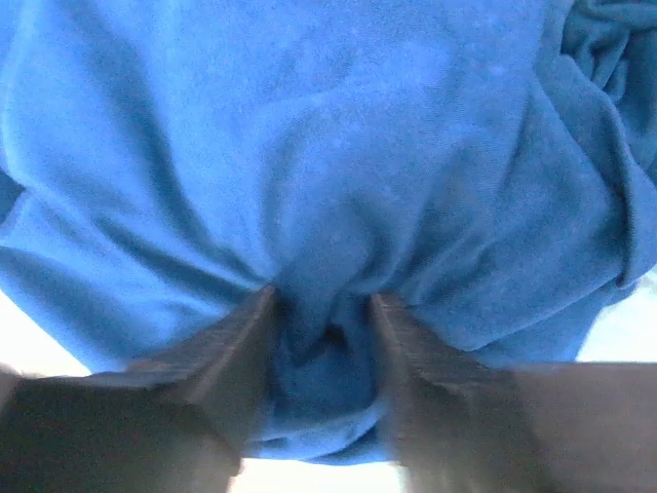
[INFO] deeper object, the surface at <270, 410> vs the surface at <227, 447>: the surface at <270, 410>
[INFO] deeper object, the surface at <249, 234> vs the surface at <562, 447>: the surface at <249, 234>
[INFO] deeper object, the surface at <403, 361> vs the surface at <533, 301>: the surface at <533, 301>
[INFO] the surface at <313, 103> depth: 12.8cm
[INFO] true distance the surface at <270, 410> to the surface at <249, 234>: 5.7cm
